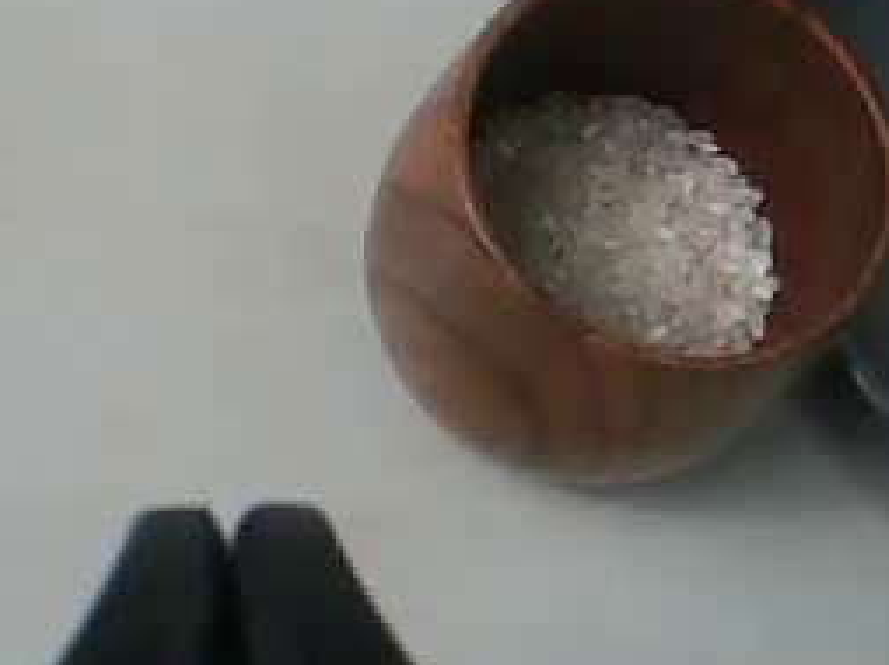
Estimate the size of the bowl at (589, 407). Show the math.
Actual size ≈ 8.7 cm
Opposite edges: (431, 413), (822, 22)
Apparent size = √((822 - 431)² + (413 - 22)²) = 553 px
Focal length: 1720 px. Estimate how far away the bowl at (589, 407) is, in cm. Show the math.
Distance = focal length · actual size / apparent size = 1720 · 8.7 / 553 = 27.1 cm
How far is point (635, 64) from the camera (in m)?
0.29
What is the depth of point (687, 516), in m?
0.31
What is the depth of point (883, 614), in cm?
30.5
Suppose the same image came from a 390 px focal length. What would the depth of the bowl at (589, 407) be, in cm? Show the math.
Distance = focal length · actual size / apparent size = 390 · 8.7 / 553 = 6.1 cm
